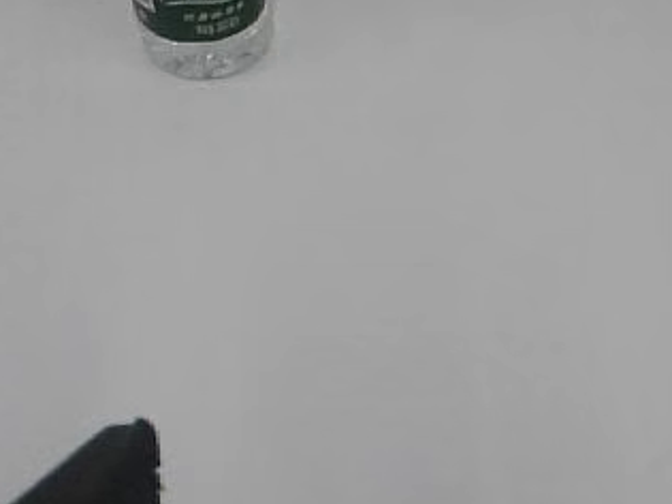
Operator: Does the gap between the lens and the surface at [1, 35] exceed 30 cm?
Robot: Yes
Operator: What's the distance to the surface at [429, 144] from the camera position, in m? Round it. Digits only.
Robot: 0.46
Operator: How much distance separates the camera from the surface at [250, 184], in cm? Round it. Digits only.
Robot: 45
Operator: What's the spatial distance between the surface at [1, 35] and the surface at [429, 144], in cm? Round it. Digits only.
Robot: 21
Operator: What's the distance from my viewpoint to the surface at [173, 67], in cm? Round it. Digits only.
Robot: 48
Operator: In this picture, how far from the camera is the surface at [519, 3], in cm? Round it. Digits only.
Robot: 52
